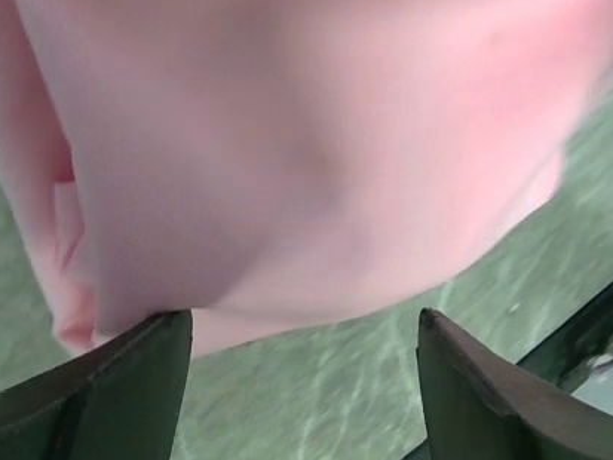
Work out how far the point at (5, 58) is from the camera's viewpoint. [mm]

Roughly 129 millimeters

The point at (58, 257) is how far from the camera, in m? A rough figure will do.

Roughly 0.15 meters

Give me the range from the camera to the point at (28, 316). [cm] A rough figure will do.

Roughly 18 centimeters

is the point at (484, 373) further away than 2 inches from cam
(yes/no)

Yes

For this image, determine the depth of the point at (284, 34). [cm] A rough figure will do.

Roughly 14 centimeters

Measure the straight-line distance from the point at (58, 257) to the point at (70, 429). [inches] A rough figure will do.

Roughly 3 inches

